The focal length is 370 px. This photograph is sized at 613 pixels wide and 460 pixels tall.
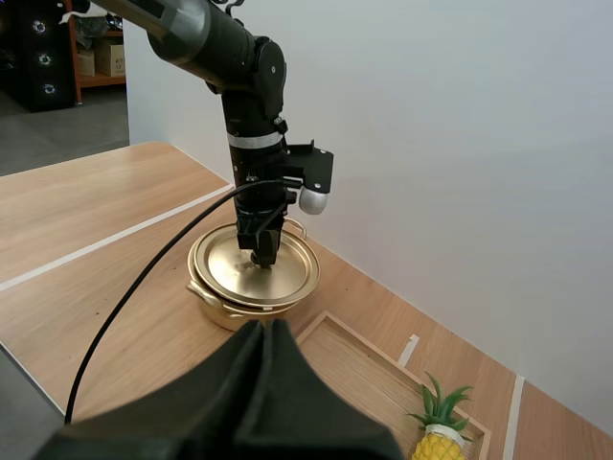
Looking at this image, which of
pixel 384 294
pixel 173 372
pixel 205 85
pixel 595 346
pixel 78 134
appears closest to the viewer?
pixel 173 372

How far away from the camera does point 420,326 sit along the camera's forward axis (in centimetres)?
60.0

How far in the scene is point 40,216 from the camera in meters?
0.56

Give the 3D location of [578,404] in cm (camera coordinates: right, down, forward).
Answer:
(39.5, 25.0, 53.7)

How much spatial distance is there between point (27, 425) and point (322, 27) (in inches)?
39.59

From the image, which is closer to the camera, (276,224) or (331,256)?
(276,224)

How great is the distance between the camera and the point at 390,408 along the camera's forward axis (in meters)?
0.46

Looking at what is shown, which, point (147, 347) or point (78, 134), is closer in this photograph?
point (147, 347)

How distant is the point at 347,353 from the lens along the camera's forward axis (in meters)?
0.51

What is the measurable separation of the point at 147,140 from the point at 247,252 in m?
0.52

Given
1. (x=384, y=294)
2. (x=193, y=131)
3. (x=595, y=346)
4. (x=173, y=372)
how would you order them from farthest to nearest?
(x=193, y=131)
(x=384, y=294)
(x=595, y=346)
(x=173, y=372)

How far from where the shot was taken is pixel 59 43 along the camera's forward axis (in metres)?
1.86

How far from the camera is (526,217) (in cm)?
47.9

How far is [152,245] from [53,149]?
164.9cm

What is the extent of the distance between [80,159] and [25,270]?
288 mm

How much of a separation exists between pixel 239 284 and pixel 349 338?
0.17m

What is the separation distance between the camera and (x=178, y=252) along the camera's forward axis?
581mm

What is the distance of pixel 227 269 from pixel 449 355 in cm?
36.2

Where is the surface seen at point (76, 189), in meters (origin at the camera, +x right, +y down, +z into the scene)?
(-0.395, -0.076, 0.625)

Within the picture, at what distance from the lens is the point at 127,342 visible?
444mm

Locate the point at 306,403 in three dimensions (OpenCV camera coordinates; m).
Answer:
(-0.001, 0.030, 0.065)

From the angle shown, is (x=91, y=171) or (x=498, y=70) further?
(x=91, y=171)

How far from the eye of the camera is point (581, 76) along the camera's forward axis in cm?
39.3
